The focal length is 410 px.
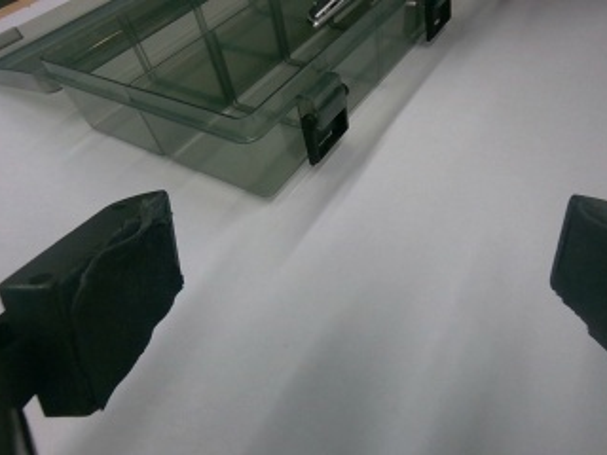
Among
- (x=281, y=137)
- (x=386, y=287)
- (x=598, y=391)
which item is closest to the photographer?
(x=598, y=391)

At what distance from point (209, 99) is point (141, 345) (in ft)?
0.507

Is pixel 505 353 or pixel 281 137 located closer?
pixel 505 353

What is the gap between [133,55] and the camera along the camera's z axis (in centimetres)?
23.7

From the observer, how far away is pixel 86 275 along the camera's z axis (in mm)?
69

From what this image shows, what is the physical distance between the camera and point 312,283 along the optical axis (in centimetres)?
14.5

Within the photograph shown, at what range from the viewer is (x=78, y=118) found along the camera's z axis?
0.795 ft

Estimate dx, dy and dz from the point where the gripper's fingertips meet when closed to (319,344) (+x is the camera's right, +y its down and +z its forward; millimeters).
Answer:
(-13, 35, 19)

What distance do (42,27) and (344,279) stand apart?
1.108 ft

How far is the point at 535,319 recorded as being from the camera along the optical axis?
122 millimetres

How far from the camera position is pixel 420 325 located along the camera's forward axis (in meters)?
0.128

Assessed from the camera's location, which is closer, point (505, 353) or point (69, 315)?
point (69, 315)

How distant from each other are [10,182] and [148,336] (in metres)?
0.174

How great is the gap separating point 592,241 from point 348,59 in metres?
0.135

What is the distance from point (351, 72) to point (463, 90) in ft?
0.201

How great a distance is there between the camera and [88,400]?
7.0cm

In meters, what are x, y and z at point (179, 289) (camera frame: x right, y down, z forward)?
(-0.028, 0.014, 0.098)

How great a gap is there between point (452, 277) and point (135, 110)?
148 mm

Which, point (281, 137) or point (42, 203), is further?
point (42, 203)

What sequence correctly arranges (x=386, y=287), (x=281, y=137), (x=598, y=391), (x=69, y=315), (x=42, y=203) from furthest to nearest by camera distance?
1. (x=42, y=203)
2. (x=281, y=137)
3. (x=386, y=287)
4. (x=598, y=391)
5. (x=69, y=315)

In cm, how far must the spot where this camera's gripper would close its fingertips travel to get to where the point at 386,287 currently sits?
3.5

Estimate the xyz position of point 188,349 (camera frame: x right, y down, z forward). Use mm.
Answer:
(-37, 40, 137)

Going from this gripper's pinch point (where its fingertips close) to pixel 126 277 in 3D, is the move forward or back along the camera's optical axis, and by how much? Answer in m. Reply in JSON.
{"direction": "back", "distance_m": 0.032}

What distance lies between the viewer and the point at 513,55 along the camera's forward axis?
0.711 ft

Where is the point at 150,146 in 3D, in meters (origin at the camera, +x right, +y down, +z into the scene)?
(-0.073, -0.039, 0.203)

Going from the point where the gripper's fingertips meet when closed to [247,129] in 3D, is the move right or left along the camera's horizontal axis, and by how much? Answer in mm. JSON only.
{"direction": "left", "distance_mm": 38}

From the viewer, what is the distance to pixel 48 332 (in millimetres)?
65
